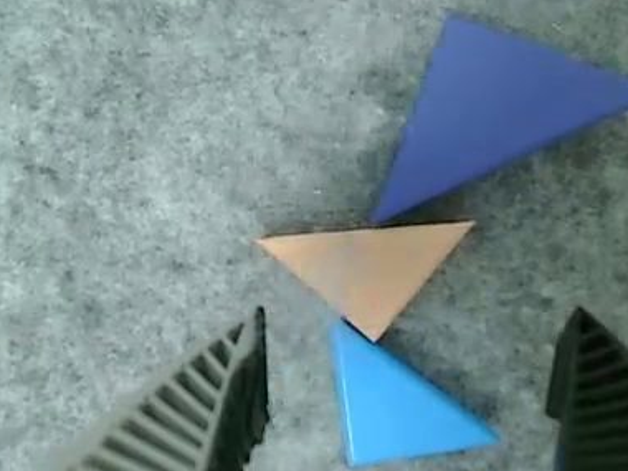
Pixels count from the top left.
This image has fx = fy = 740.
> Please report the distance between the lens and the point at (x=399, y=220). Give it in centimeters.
Close to 17 centimeters.
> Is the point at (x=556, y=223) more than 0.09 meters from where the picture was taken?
yes
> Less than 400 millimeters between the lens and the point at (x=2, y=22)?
yes
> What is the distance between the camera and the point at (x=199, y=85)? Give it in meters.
It's about 0.17 meters away.
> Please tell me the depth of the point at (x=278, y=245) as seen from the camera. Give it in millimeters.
Roughly 165 millimeters.
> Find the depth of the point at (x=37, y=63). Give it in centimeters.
Its depth is about 17 centimeters.
